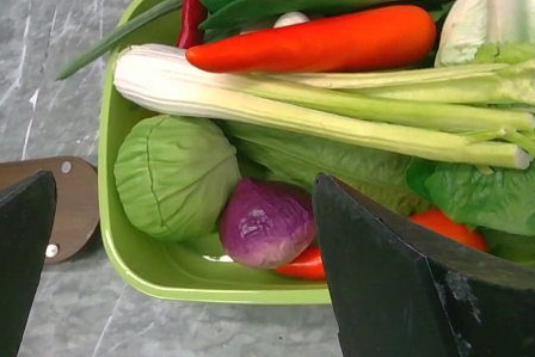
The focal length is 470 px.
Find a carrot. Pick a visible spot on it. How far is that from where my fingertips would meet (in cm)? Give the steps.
Where the fingertips would meet: pixel (181, 183), depth: about 14.9 cm
Carrot: pixel (389, 37), depth: about 31.9 cm
Forward = object depth - fingertip depth = 31.9 - 14.9 = 17.0 cm
Right of the fingertips: about 13.6 cm
Down from the fingertips: about -7.8 cm
Straight-line distance = sqrt(forward^2 + right^2 + down^2) = sqrt(17.0^2 + 13.6^2 + (-7.8)^2) = 23.1 cm
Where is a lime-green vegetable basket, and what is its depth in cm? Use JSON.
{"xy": [178, 271], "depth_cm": 36.9}
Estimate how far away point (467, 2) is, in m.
0.305
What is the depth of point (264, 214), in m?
0.318
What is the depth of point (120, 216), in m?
0.358
